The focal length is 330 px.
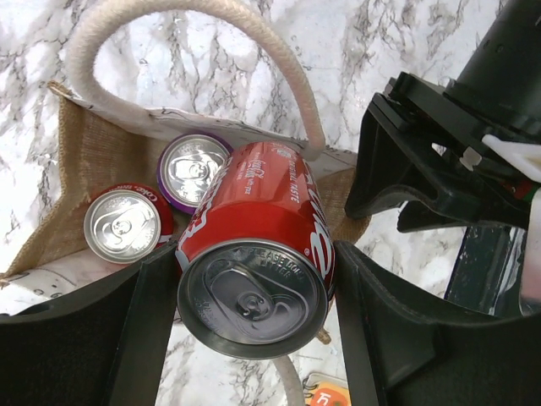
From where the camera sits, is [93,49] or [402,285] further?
[93,49]

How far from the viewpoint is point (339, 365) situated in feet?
1.26

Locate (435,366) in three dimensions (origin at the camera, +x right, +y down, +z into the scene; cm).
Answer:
(2.8, 2.7, 5.6)

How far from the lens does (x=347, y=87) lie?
1.242 ft

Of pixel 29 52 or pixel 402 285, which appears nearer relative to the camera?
pixel 402 285

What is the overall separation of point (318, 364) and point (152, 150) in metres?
0.30

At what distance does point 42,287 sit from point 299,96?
191 millimetres

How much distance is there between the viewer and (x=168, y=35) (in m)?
0.35

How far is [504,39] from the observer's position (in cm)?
13.3

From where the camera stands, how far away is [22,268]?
20.2 cm

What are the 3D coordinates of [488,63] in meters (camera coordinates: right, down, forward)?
(0.091, -0.061, 0.138)

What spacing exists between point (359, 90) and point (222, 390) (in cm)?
37.3

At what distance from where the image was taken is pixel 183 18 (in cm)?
35.3

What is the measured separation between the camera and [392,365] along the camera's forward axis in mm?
72

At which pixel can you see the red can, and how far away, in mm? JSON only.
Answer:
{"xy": [269, 213], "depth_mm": 116}

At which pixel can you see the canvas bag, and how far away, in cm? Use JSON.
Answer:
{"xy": [91, 163], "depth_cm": 23.3}

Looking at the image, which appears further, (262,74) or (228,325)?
(262,74)

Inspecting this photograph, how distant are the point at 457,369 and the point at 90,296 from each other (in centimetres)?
8.3

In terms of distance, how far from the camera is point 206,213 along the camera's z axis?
12.1 centimetres
